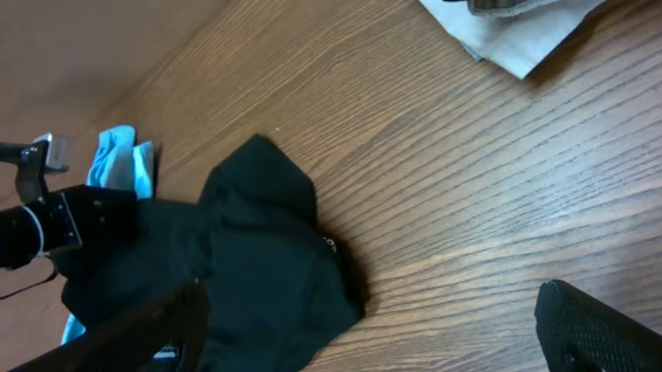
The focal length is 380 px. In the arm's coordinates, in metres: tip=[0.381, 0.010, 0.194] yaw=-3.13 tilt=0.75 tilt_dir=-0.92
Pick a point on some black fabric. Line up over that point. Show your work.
Black fabric: at (238, 241)
Going straight down, the gripper lands at: (511, 247)
Error right in the picture ~ -0.232 m
Error up in the picture ~ -0.001 m
Picture right, in the arm's axes = (cos(yaw), sin(yaw)) = (cos(-3.13), sin(-3.13)) = (-1.000, -0.012)
Picture up, in the arm's axes = (-sin(yaw), cos(yaw)) = (0.012, -1.000)
Move = error right * picture right + error up * picture up = -0.232 * (-1.000, -0.012) + (-0.001) * (0.012, -1.000) = (0.232, 0.004) m
Target = tip + move = (0.381, 0.010) + (0.232, 0.004) = (0.613, 0.014) m
Distance to move = sqrt(0.232**2 + 0.004**2) = 0.232 m
Already lined up (within 0.02 m)? 0.232 >= 0.02, so no
